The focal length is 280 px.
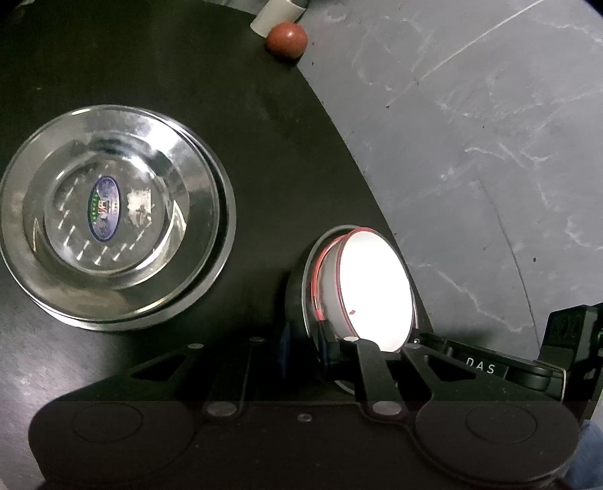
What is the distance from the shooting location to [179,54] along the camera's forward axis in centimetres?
25.9

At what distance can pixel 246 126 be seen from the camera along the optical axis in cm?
28.3

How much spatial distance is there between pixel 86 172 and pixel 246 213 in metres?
0.141

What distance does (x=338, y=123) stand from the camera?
407mm

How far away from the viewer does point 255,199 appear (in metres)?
0.253

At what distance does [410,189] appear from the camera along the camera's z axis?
1.167 feet

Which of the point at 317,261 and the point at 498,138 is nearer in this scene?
the point at 317,261

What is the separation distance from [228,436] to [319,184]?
0.299 meters

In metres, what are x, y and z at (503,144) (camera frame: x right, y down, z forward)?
(0.235, -0.131, 0.252)

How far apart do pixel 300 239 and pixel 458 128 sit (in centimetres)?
24.3

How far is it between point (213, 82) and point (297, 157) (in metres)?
0.142

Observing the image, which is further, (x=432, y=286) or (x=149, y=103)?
(x=432, y=286)

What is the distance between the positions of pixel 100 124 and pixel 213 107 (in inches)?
5.48

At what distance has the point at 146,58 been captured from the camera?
22.6 centimetres

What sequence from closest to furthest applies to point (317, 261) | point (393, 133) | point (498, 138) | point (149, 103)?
point (317, 261) < point (149, 103) < point (498, 138) < point (393, 133)

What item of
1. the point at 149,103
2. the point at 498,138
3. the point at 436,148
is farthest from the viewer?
the point at 436,148

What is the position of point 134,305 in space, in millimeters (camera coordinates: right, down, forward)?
(-96, 28, 135)

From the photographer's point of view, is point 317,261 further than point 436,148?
No

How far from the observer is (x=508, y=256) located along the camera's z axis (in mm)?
279

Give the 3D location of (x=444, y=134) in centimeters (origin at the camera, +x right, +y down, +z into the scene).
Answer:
(17.7, -15.3, 30.2)

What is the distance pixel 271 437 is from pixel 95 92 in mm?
299

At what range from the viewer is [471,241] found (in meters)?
0.312

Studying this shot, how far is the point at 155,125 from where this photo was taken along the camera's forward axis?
0.177 metres
